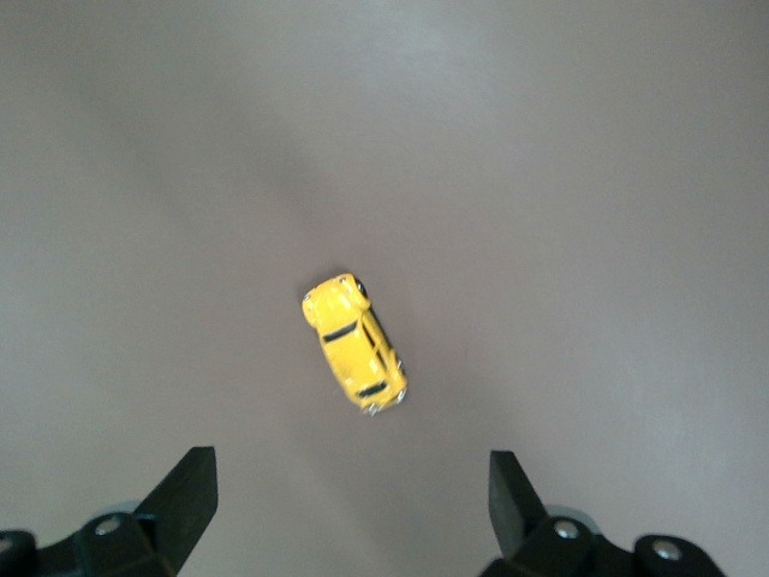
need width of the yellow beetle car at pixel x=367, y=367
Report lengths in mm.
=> 46mm
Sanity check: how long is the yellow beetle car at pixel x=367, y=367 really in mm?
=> 108mm
